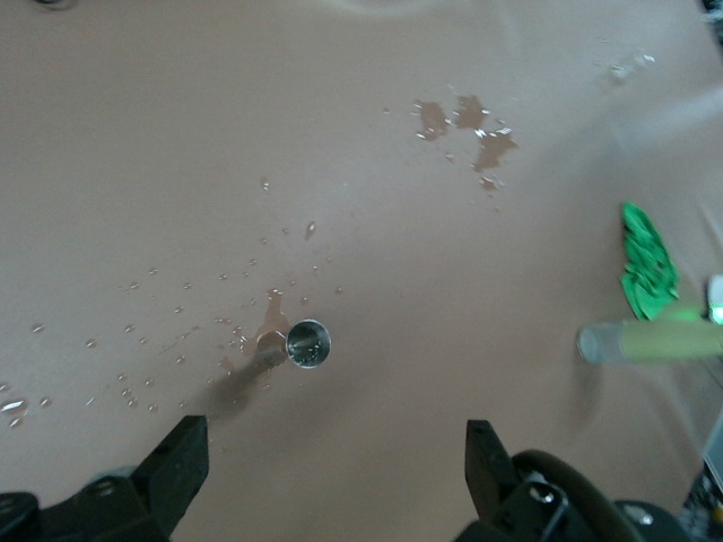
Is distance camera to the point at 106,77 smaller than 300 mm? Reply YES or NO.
NO
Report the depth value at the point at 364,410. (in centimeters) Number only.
57.8
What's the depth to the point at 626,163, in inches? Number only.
39.3
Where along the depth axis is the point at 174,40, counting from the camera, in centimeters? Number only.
54.0
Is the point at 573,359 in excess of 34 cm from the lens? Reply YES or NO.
YES
